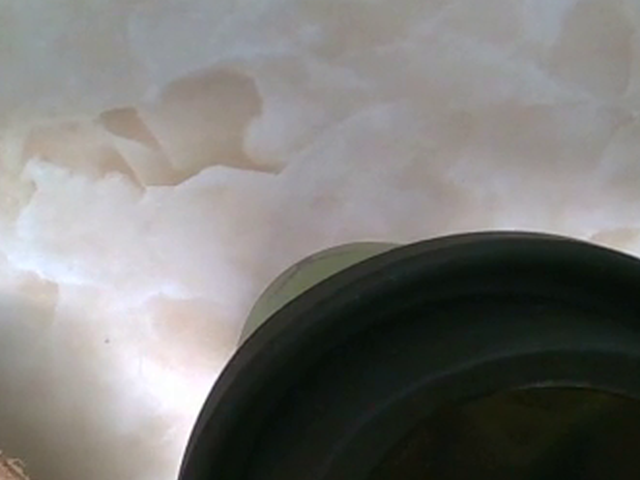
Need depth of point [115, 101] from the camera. roughly 190 mm
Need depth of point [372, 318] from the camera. roughly 93 mm
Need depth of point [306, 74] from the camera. roughly 196 mm
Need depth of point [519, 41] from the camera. roughly 202 mm
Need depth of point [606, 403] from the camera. roughly 96 mm
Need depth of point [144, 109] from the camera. roughly 191 mm
